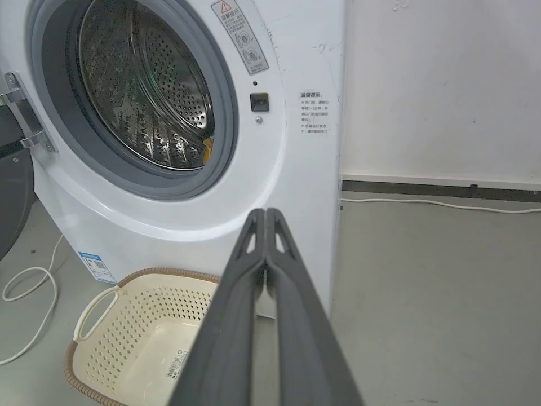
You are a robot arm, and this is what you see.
The spot at (6, 292) has a depth from the camera of 29 inches.
Between the spot at (349, 261) and the spot at (400, 374), the one that lies farther from the camera is the spot at (349, 261).
The distance from the camera to the spot at (70, 89) is 17 inches.
When the spot at (218, 197) and the spot at (520, 162) are compared by distance to the camera, the closer is the spot at (218, 197).
From where the picture was taken, the spot at (183, 248) is about 20 inches away.
A straight line from the spot at (349, 261) to the spot at (400, 374) would be 11 inches long.
